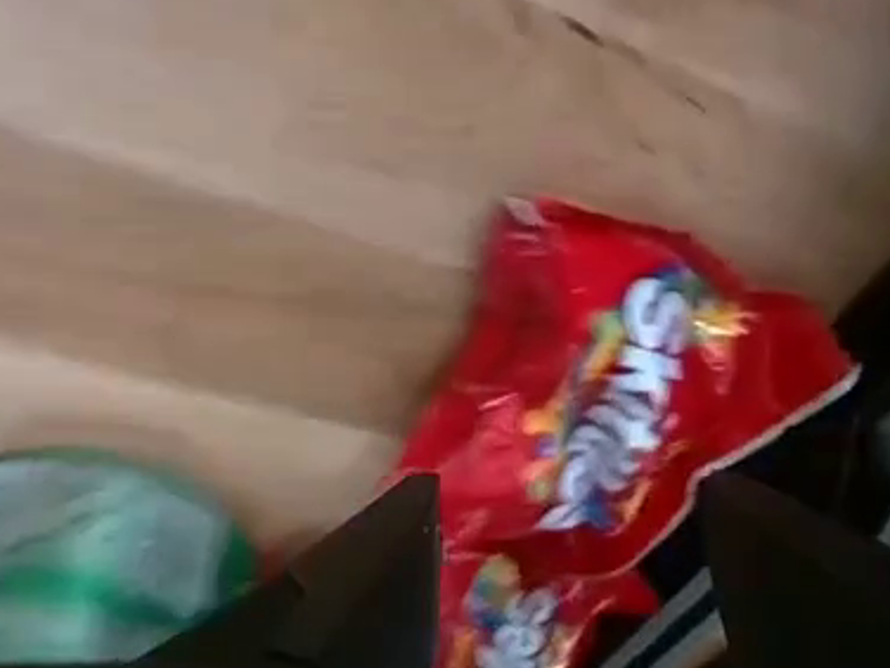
Please estimate how far the green can lies ahead of the gripper tips along its pointing axis.
A) 1.1 inches
B) 0.7 inches
B
How far must I translate sideways so my jaws align with the green can?
A) right by 3.6 inches
B) left by 3.6 inches
B
From the hand camera, give the green can's vertical offset from the gripper centerline.
A) down by 0.9 inches
B) up by 0.9 inches
A
